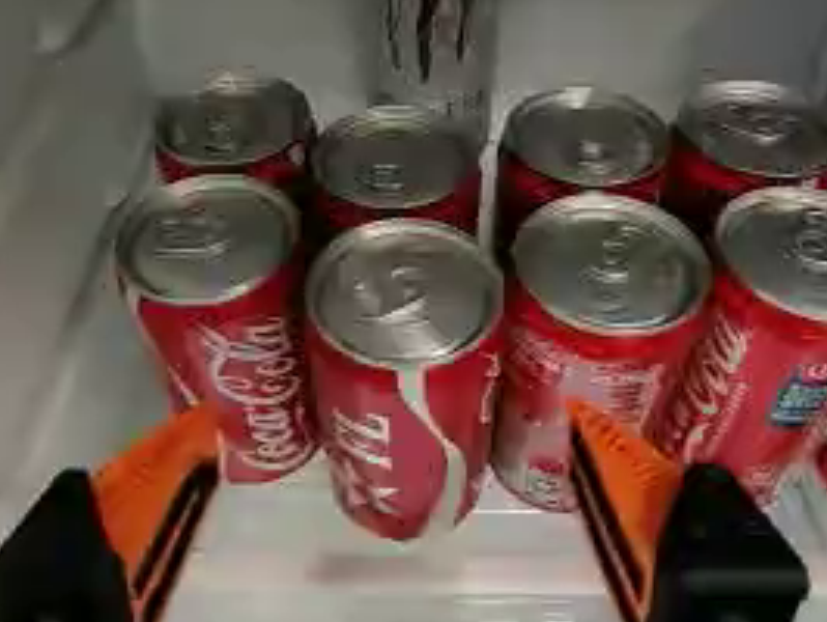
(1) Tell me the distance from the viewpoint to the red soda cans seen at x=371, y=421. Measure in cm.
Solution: roughly 20.0 cm
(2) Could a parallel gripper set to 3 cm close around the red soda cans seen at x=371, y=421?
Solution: nope
